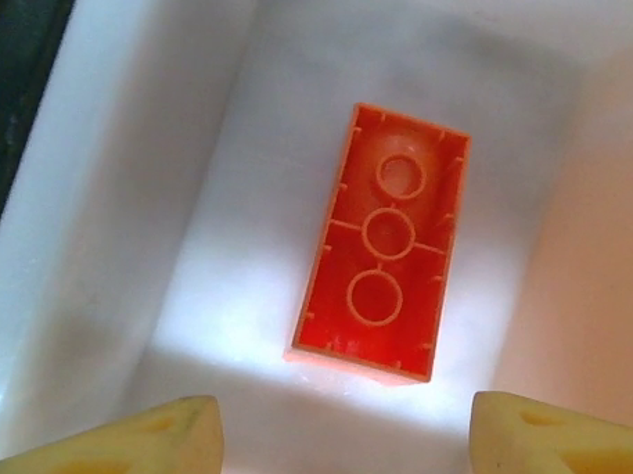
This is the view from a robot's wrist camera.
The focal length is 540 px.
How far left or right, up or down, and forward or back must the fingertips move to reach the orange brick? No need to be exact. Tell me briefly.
I'd say 1 cm to the right, 1 cm up and 5 cm forward.
